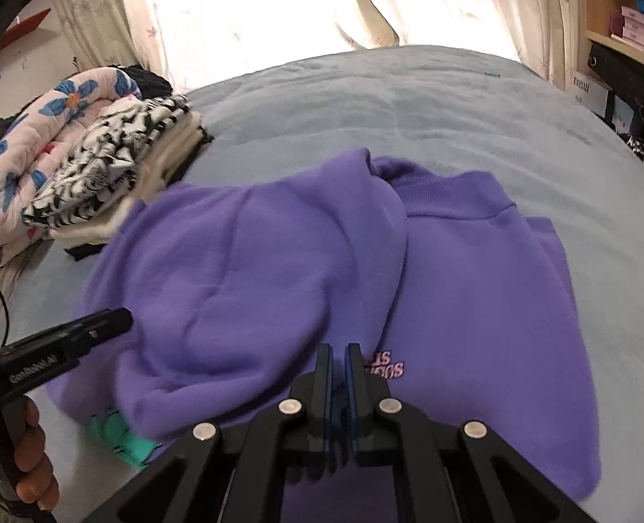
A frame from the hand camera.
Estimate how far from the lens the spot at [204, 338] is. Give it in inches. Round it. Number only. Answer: 6
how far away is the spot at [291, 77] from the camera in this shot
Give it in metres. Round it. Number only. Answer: 0.66
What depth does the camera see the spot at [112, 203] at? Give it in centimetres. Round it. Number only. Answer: 32
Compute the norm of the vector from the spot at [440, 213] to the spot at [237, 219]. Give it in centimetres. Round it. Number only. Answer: 17
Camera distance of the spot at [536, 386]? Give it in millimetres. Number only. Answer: 115
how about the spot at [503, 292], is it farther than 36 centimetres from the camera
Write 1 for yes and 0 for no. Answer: 0
